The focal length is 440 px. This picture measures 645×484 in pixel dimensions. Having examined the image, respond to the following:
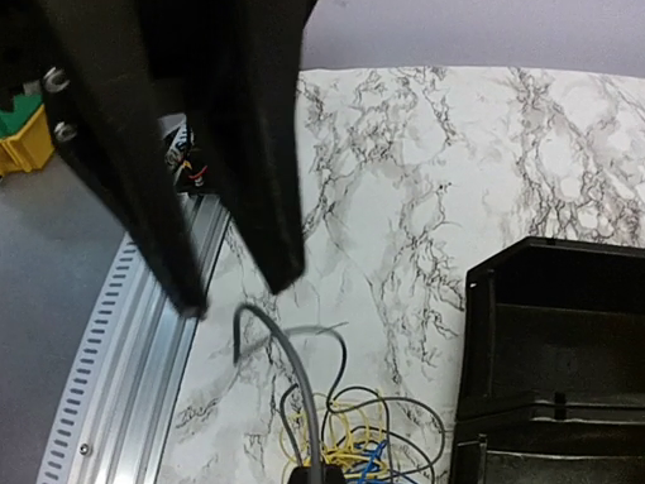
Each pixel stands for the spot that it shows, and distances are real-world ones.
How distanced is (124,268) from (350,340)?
0.258 m

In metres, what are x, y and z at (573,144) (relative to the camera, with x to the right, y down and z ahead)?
(0.291, -0.115, 0.442)

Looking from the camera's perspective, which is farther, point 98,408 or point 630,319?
point 98,408

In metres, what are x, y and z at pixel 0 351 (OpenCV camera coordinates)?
(-0.368, 0.121, 0.393)

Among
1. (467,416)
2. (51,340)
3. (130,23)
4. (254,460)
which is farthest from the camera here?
(51,340)

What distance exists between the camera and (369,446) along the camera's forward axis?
0.285 meters

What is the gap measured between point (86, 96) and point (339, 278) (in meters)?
0.321

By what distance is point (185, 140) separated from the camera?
1.758ft

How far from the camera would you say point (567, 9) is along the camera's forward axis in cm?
52.9

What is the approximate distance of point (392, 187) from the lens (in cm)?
44.0

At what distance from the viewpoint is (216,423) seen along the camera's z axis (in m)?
0.313

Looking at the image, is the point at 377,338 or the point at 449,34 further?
the point at 449,34

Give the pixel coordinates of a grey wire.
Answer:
(310,406)

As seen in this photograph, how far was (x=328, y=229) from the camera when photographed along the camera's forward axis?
419mm

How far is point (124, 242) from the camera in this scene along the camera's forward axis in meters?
0.460

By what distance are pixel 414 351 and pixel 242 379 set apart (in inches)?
5.44

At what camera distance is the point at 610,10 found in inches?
20.01

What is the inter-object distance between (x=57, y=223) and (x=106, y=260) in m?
0.137
